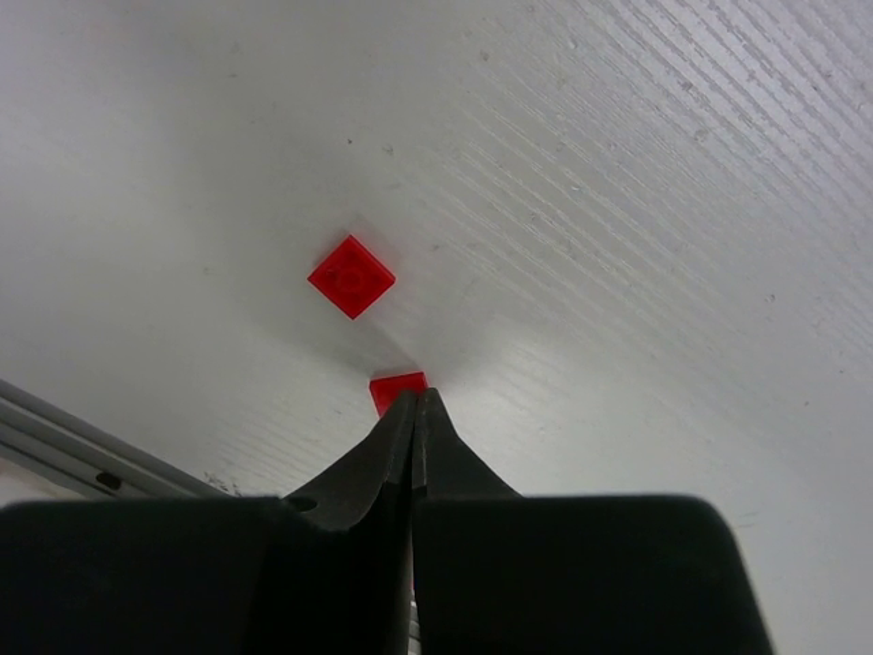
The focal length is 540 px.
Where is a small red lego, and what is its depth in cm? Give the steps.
Location: (352, 279)
Endpoints: (329, 255), (374, 301)
Span in the image = sqrt((374 - 329)^2 + (301 - 255)^2) = 64 px
Real span: about 1.6 cm
Distance = focal length * real span / span in the image = 540 * 1.6 / 64 = 13.5 cm
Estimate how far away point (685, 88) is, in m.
0.11
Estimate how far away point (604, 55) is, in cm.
11.2
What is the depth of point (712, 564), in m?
0.03
